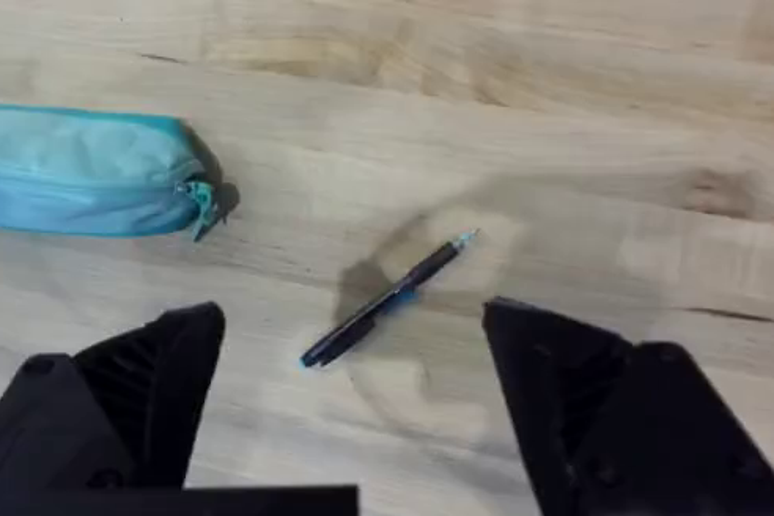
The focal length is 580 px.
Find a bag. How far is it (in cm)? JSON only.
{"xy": [44, 170], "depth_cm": 32.3}
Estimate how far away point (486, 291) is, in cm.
37.6
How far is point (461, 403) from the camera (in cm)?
38.4
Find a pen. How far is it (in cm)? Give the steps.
Location: (351, 331)
Endpoints: (306, 366), (474, 236)
Span in the image = sqrt((474 - 306)**2 + (366 - 236)**2) = 212 px
Real span ~ 14.1 cm
Distance = focal length * real span / span in the image = 580 * 14.1 / 212 = 38.6 cm
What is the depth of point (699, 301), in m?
0.356
